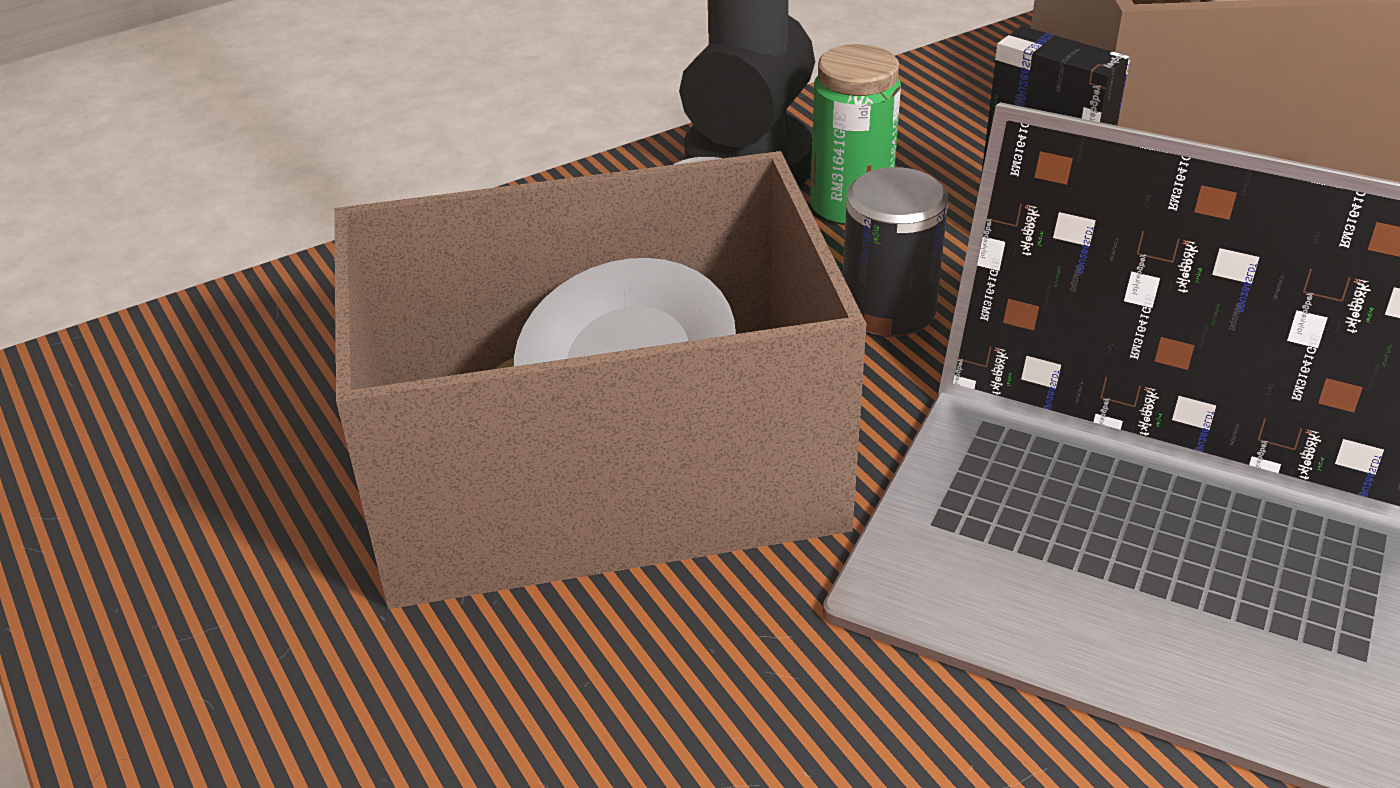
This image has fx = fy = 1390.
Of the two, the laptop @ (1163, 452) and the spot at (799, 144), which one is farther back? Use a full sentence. In this photo, of the laptop @ (1163, 452) and the spot at (799, 144), the more distant one is the spot at (799, 144).
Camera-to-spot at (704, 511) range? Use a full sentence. Judging by eye, the spot at (704, 511) is 87.1 cm from the camera.
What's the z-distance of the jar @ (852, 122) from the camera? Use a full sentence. From the viewpoint of this photo, the jar @ (852, 122) is 111.7 cm away.
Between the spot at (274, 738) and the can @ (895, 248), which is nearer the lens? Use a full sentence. Of the can @ (895, 248) and the spot at (274, 738), the camera is closer to the spot at (274, 738).
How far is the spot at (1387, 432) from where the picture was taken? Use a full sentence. Judging by eye, the spot at (1387, 432) is 87.6 cm from the camera.
